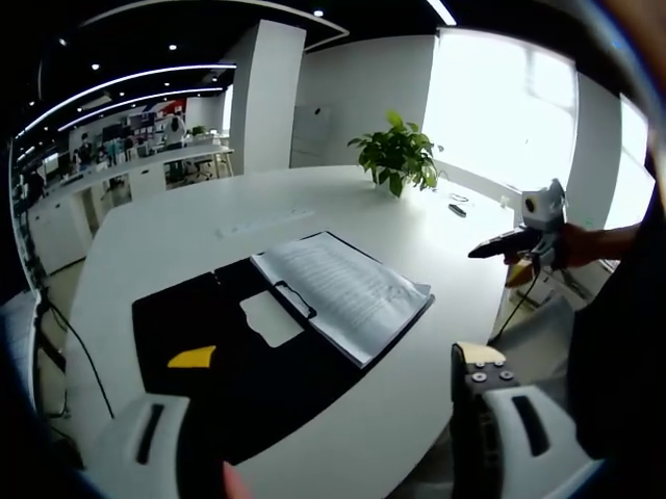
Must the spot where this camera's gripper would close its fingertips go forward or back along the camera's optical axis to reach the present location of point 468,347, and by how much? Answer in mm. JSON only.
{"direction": "back", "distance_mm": 27}

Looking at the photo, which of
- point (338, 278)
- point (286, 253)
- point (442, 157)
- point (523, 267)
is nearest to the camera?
point (523, 267)

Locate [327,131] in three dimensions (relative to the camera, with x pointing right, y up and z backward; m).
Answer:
(-0.130, 1.790, -2.987)

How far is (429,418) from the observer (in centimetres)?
19.2

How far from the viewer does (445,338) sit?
12.08 inches

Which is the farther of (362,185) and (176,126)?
(176,126)

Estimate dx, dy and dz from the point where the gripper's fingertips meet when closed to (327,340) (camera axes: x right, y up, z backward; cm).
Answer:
(-1.6, -6.9, -17.3)

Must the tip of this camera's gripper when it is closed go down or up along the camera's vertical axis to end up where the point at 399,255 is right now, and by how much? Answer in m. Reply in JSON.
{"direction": "up", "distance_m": 0.045}

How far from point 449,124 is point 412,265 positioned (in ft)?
7.61

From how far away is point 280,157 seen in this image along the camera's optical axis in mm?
2880

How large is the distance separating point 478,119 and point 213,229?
2559 millimetres

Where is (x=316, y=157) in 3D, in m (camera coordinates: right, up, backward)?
(-0.307, 1.490, -3.327)

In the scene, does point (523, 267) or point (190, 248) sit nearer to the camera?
point (523, 267)

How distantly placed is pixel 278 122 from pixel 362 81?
1.31 meters

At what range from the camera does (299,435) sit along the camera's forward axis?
0.17 metres

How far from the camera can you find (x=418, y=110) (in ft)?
6.91

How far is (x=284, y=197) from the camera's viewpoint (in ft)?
2.52

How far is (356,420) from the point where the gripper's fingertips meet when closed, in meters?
0.16

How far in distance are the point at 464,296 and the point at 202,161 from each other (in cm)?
441.7

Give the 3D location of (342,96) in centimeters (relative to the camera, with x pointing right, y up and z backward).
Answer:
(10.2, 224.5, -264.4)

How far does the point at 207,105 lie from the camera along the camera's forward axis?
4.96 m

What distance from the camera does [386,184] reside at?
88.7 centimetres

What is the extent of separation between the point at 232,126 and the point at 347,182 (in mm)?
2457

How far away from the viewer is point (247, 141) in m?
2.39

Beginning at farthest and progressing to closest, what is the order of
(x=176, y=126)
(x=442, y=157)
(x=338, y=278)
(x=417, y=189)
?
(x=176, y=126), (x=442, y=157), (x=417, y=189), (x=338, y=278)

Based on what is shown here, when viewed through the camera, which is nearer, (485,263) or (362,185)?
(485,263)

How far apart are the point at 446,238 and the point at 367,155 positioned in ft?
1.65
